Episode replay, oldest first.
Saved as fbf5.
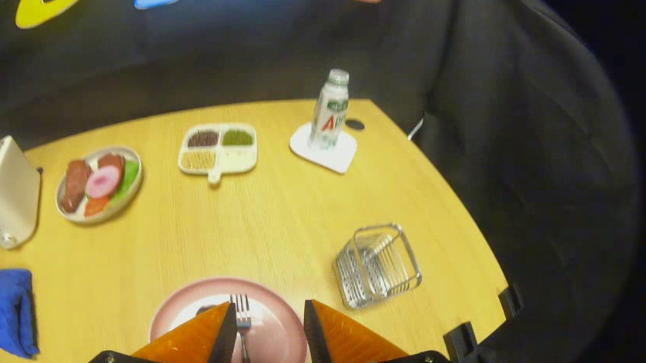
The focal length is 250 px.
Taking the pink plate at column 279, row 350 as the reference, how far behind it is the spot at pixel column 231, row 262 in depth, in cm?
approximately 8.9cm
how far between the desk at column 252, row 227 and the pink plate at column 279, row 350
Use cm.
approximately 21.8cm
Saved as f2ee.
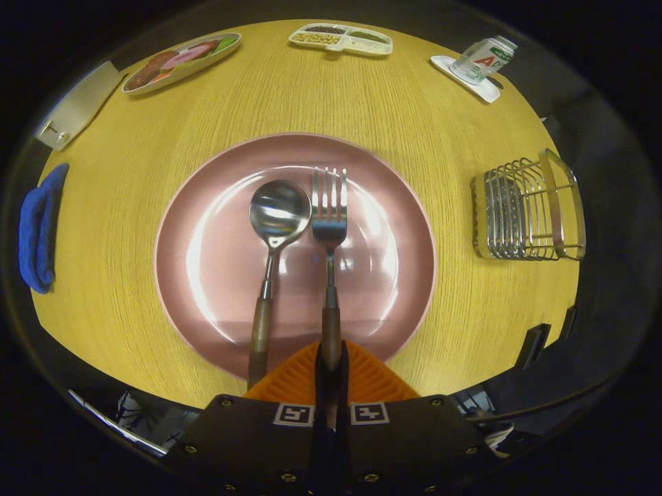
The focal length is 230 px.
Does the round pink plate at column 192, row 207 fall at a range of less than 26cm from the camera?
yes
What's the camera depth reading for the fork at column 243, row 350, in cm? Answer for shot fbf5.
approximately 22.0cm
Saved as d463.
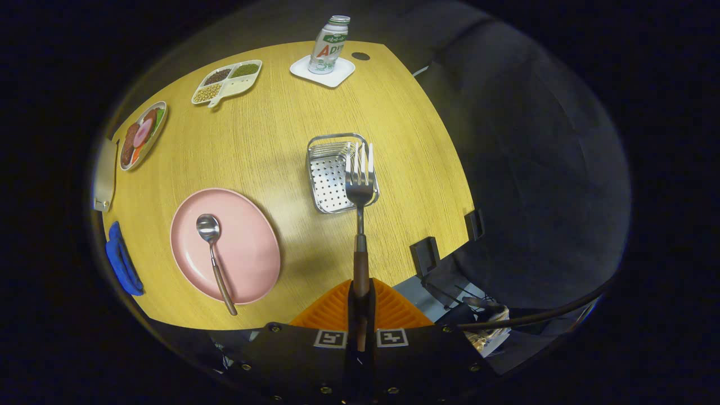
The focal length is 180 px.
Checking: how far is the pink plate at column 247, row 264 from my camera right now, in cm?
approximately 24.0cm
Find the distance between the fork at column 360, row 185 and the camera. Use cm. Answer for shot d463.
approximately 15.0cm
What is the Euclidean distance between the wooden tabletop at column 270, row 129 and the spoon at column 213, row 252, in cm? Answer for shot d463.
approximately 26.5cm
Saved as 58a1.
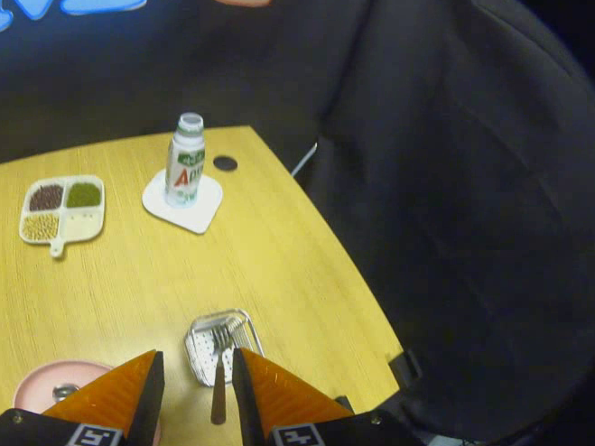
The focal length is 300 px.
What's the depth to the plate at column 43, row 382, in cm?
approximately 21.2cm
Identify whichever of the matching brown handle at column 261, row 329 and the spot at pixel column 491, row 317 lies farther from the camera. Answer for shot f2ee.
the spot at pixel column 491, row 317
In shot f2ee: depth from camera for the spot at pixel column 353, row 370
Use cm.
approximately 9.9cm
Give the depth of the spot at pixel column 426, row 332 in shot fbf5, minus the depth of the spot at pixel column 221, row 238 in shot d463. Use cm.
6.6cm
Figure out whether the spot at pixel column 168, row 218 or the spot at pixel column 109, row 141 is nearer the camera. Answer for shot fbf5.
the spot at pixel column 168, row 218
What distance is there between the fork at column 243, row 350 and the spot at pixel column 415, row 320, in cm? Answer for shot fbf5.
approximately 25.0cm
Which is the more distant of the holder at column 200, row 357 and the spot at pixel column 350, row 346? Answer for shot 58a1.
the spot at pixel column 350, row 346
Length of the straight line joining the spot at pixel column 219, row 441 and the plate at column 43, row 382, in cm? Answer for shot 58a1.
approximately 25.1cm
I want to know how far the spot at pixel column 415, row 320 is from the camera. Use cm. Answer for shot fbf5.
approximately 30.8cm
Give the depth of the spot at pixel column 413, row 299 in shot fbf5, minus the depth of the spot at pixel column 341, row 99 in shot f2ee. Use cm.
14.7cm
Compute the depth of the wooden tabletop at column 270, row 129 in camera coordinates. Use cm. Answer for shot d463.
approximately 27.3cm
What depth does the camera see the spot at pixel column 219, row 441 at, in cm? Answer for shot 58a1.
approximately 27.8cm
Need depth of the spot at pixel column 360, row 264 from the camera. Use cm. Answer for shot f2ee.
approximately 16.5cm
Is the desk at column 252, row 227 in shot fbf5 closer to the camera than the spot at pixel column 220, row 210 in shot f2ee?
no
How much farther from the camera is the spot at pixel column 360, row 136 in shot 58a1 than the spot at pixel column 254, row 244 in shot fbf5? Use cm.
46.4cm
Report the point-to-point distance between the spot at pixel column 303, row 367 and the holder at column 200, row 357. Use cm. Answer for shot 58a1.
approximately 15.9cm
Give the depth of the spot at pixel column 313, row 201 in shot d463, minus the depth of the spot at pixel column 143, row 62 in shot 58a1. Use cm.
-17.1cm
